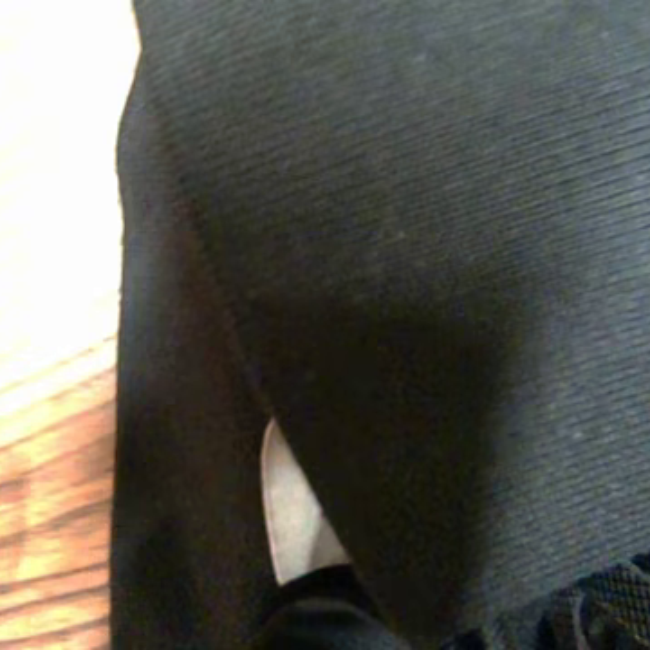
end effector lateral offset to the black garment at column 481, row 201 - Right 3.6 centimeters
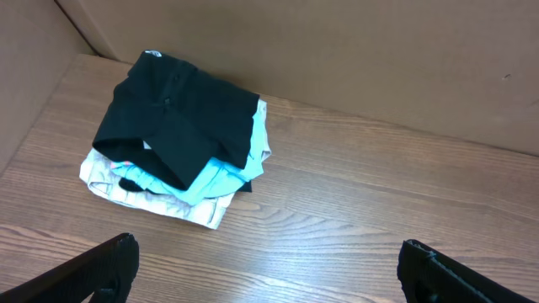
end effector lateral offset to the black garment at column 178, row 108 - Left 12.8 centimeters
